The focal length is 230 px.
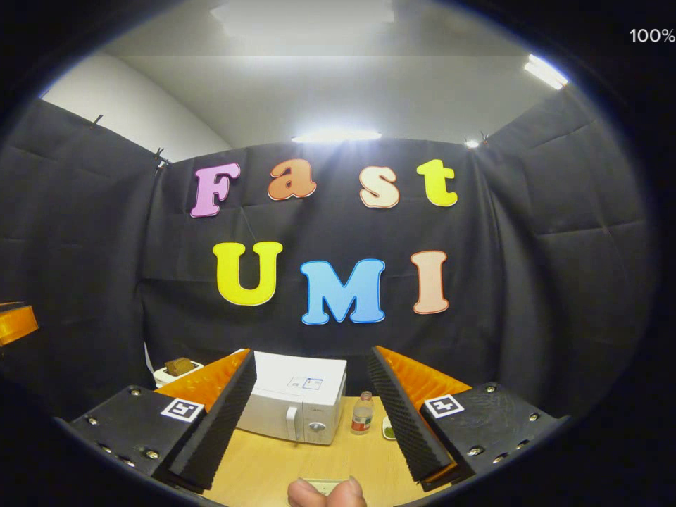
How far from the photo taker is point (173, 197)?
885mm

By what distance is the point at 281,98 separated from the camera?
1.57 metres

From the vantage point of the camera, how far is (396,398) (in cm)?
8.7

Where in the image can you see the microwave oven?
[295,407]

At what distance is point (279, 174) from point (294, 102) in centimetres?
140.7

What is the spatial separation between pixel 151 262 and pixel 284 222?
0.72 m

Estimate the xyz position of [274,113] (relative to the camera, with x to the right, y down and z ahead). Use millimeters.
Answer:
(-576, -1593, 1770)

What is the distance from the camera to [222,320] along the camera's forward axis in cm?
80.8

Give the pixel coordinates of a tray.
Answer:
(324,485)

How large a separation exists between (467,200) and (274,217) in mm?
868

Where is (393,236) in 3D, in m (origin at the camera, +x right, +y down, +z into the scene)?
(0.217, -0.073, 0.857)

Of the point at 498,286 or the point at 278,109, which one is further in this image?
the point at 278,109

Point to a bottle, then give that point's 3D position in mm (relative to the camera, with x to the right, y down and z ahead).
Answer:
(360,413), at (83, 503, 476)

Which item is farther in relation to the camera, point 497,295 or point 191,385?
point 497,295

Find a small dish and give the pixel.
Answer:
(387,427)

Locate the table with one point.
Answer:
(280, 465)

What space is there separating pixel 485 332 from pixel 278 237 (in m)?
0.98

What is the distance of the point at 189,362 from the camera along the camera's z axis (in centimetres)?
57.5

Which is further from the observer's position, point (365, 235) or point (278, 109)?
point (278, 109)

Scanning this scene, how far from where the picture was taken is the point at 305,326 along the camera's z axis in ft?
2.64

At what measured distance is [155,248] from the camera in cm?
83.6

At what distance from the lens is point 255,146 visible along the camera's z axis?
94.9cm
